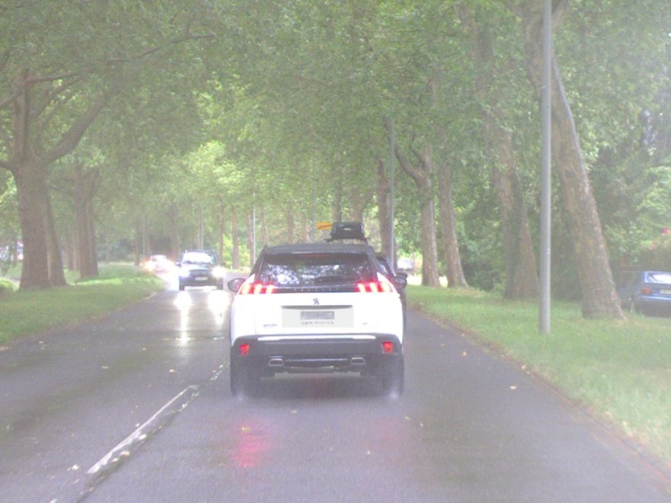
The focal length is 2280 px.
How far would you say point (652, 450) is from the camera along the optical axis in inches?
654

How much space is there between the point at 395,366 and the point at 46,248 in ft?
187

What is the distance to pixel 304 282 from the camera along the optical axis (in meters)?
22.2

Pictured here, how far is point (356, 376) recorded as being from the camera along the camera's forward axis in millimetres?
22251

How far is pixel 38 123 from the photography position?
257ft

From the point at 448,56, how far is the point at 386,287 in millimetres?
40026

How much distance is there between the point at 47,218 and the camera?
78238 mm

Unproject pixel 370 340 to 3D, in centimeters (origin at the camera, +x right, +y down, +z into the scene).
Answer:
(34, 85, 2201)

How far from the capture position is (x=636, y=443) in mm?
17156

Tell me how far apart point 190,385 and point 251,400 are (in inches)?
79.4

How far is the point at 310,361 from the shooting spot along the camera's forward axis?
22372mm

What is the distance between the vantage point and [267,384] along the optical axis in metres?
22.0

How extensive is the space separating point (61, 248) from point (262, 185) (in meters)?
56.8

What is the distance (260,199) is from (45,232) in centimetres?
5715

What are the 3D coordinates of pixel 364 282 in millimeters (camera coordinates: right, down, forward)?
(277, 303, 22145)

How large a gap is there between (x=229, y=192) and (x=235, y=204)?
0.73 feet

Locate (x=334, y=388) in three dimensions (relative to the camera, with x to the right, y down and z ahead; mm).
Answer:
(-6, 1318, 22117)

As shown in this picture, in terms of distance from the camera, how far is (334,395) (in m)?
22.0
